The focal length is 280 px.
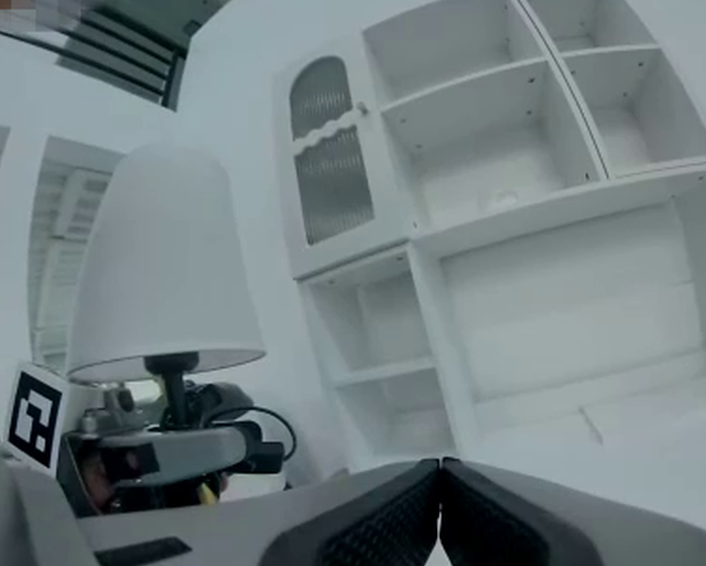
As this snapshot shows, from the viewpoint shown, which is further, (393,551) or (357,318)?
(357,318)

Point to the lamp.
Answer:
(164, 271)

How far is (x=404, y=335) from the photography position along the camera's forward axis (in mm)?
804

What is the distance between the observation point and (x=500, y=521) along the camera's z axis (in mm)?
55

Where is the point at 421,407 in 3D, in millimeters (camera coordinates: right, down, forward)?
(192, 374, 788)

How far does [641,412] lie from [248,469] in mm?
738

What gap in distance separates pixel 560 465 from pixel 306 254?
2.273 feet

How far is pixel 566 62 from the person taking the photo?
16.56 inches

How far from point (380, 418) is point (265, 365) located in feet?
1.816

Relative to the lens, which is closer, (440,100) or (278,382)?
(440,100)

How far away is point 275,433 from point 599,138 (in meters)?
1.339

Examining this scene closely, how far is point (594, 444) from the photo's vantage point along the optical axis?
1.217 feet

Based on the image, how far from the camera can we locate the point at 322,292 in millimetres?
716

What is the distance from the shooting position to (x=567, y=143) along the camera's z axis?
0.480 m

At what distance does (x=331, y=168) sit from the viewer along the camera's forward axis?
655 millimetres

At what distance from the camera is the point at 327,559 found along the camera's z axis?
0.051 meters

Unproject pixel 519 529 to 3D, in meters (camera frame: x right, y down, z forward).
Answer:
(0.038, 0.064, 0.048)

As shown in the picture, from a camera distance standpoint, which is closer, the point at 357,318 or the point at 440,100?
the point at 440,100
